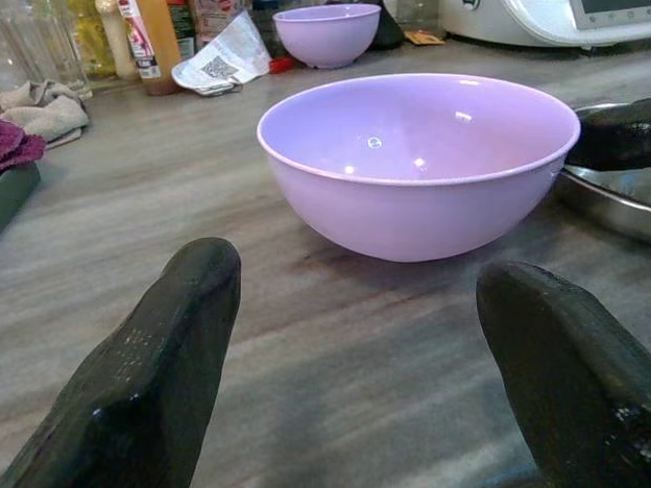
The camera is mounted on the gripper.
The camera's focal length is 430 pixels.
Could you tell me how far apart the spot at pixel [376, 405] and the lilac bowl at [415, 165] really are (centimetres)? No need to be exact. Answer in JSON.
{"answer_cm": 15}
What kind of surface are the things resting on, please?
They are resting on a greyish-brown countertop with a streaky, wood-like pattern.
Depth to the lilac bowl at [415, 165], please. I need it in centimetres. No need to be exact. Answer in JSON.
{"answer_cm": 25}
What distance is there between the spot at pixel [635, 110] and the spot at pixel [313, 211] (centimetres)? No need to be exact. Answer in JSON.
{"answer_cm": 16}
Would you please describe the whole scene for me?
Two dark gripper fingers reach in from the bottom of the view towards an empty light purple bowl on a streaky grey-brown counter. A second light purple bowl, a crumpled piece of printed paper, bottles and a white appliance are towards the back. A metal dish with a dark object over it is at the right edge, and some cloth is at the left.
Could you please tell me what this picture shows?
It shows a shiny light purple bowl on a counter between two dark gripper fingers, with another light purple bowl and various items behind it.
